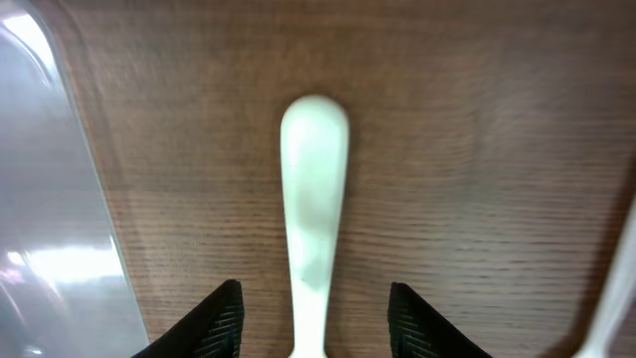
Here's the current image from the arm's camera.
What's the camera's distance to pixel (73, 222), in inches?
4.9 in
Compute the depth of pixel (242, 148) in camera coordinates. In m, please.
0.114 m
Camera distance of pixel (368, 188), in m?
0.119 m
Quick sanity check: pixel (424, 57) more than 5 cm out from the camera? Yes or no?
yes
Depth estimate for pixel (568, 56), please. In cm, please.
10.2 cm
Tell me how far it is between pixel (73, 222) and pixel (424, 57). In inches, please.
5.6 in
